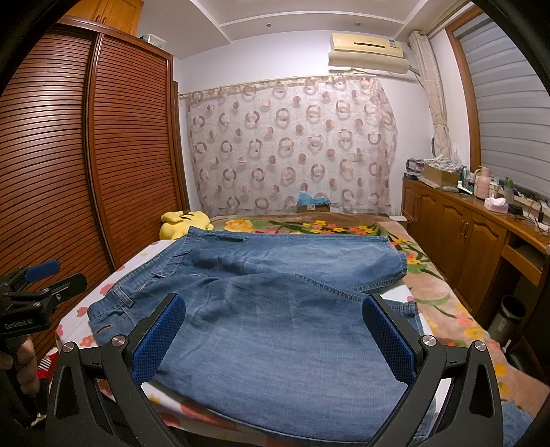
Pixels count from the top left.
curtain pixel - (292,144)
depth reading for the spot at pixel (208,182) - 2.47 m
